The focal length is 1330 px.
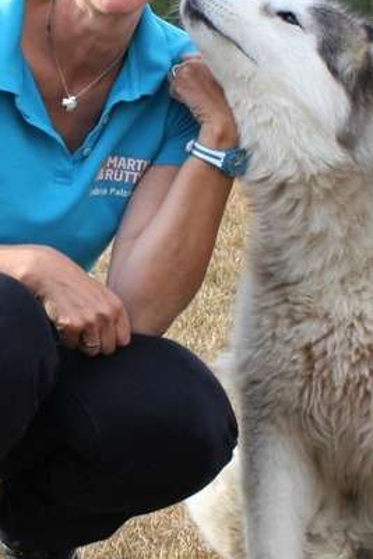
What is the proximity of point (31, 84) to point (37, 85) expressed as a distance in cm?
4

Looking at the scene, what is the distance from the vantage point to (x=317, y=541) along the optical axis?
3072 mm

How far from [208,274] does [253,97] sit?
340 cm

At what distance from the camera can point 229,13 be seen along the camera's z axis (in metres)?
2.71

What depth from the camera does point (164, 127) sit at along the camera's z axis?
2.88 metres

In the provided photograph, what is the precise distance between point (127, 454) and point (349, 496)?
0.69m

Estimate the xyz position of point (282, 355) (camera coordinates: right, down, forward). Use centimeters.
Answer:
(21, 16, 285)

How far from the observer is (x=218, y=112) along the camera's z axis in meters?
2.81

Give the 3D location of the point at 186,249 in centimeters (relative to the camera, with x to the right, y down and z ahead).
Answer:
(0, -6, 274)

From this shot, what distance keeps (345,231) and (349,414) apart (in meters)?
0.39

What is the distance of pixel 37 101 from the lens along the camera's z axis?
104 inches

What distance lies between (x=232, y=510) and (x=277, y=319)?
484 millimetres

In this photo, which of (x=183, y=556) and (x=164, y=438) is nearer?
(x=164, y=438)

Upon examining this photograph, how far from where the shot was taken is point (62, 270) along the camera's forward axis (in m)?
2.50

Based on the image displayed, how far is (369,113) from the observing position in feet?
9.41

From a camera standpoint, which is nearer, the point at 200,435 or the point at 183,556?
the point at 200,435

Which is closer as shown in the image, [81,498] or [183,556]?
[81,498]

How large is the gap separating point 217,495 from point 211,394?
52 centimetres

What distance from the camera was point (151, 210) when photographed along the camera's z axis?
281 centimetres

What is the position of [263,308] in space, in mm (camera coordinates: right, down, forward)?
(166, 62, 2900)

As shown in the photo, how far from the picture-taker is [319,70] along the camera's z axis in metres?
2.83
